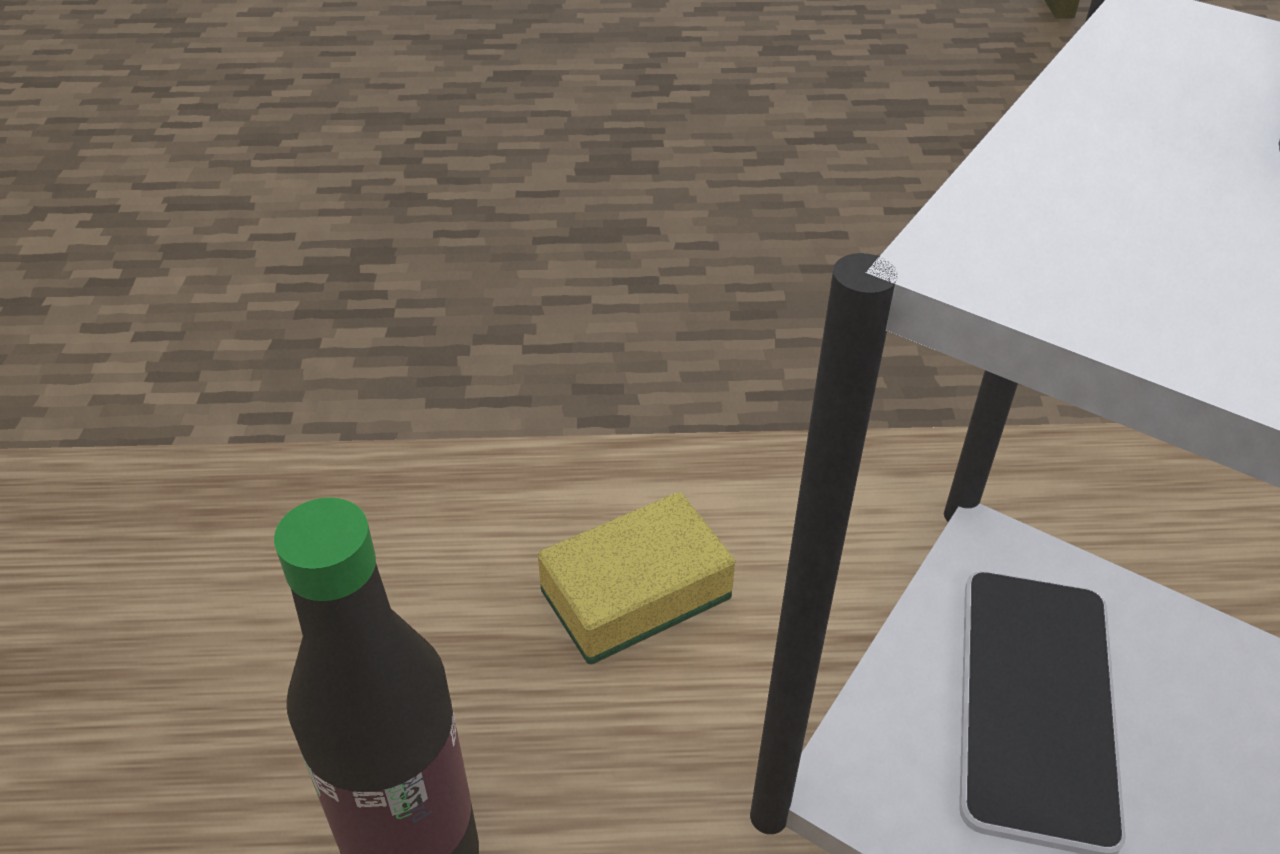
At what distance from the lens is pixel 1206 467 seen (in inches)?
28.27

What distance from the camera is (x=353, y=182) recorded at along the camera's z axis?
259.9 centimetres

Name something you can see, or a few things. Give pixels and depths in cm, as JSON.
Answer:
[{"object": "sponge", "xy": [635, 576], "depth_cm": 61.3}]

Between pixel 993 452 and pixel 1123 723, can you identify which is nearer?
pixel 1123 723

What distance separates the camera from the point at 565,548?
626 mm

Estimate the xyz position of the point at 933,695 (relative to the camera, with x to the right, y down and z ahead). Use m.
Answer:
(0.147, 0.134, 0.583)

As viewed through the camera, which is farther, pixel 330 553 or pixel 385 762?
pixel 385 762

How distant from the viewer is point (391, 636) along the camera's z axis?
41.3cm

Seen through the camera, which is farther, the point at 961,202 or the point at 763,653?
the point at 763,653

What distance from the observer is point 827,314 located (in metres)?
0.337

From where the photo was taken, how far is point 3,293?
2.311m

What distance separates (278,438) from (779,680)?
1.713 m

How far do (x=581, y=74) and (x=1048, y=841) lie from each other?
2681mm

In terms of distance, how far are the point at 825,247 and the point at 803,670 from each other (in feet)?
6.777

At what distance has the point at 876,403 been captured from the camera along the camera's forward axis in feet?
6.894

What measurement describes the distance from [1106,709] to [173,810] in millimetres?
452

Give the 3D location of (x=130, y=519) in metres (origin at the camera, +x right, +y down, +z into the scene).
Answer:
(-0.299, 0.054, 0.683)

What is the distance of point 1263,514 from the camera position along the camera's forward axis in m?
0.691
